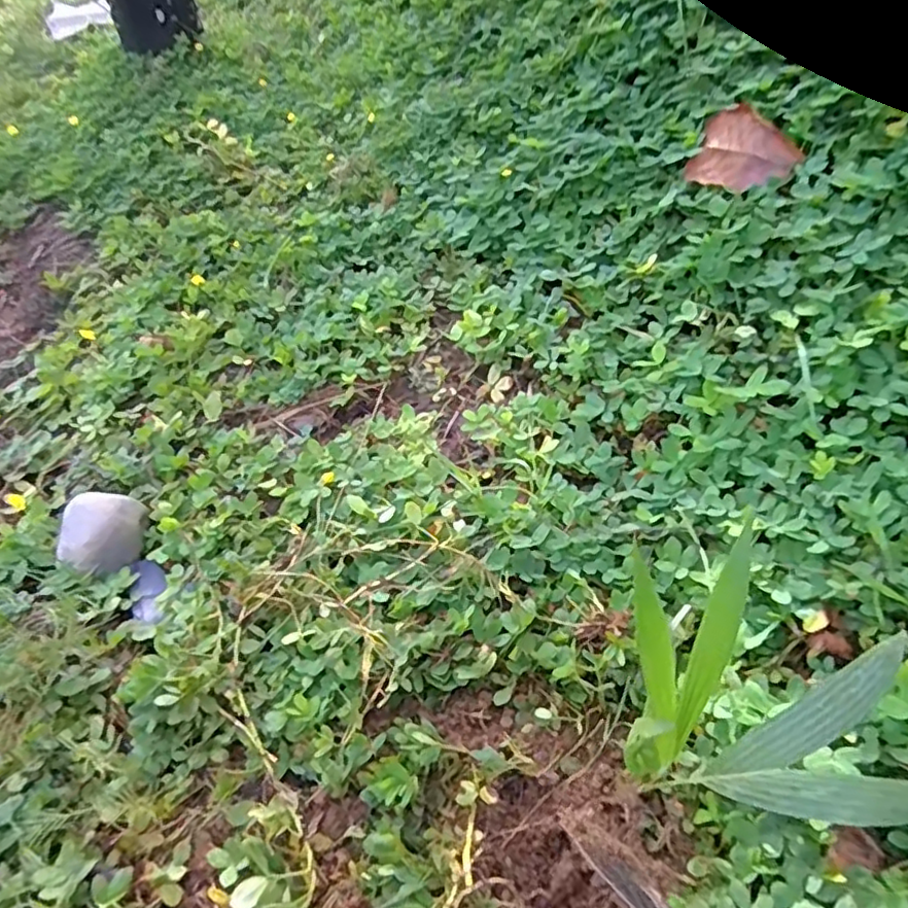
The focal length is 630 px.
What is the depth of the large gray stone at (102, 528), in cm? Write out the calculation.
Endpoints: (58, 533), (144, 533)
Actual size ≈ 9.0 cm
Size in the image = 144 - 58 = 86 px
Distance = focal length · actual size / size in the image = 630 · 9.0 / 86 = 65.9 cm
